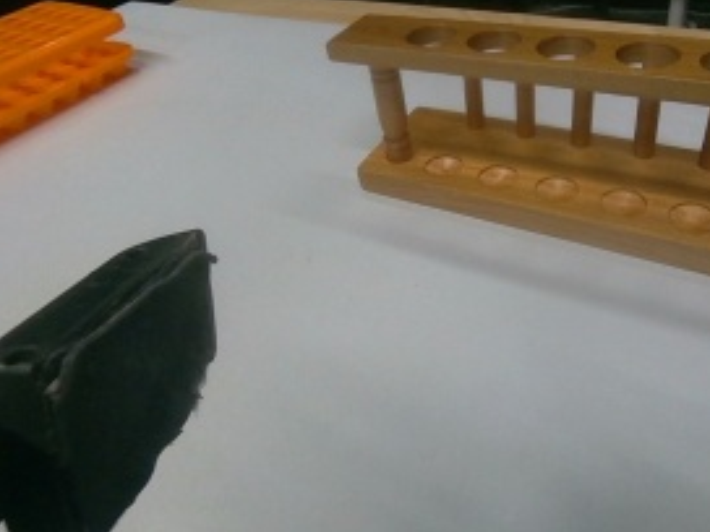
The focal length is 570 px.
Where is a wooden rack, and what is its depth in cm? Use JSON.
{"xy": [693, 209], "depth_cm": 24.3}
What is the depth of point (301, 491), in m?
0.19
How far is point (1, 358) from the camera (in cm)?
5.6
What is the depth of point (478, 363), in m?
0.22
